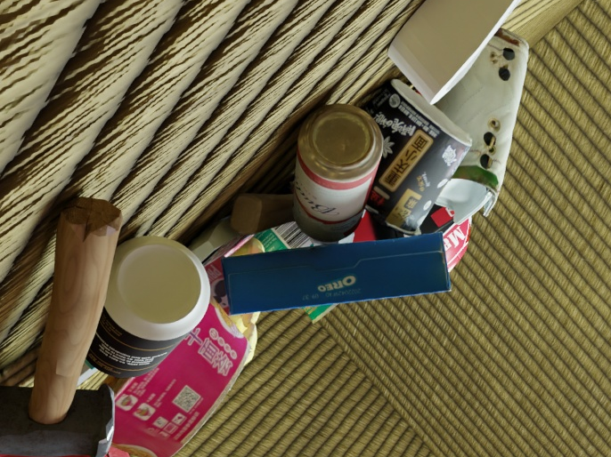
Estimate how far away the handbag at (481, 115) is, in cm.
94.4
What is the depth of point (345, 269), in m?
0.785
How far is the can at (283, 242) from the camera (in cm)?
106.3
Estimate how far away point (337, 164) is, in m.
0.669
